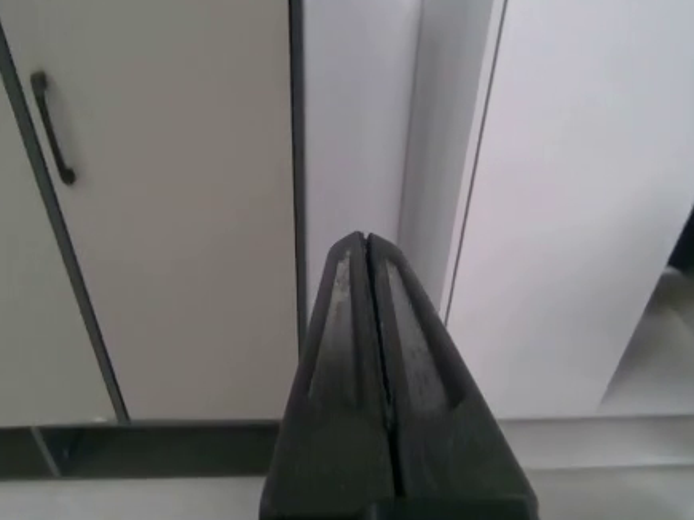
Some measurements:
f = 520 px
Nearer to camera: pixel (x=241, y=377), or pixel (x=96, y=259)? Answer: pixel (x=96, y=259)
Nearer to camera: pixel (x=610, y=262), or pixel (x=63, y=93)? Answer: pixel (x=63, y=93)
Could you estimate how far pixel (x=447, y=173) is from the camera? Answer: approximately 54.8 cm
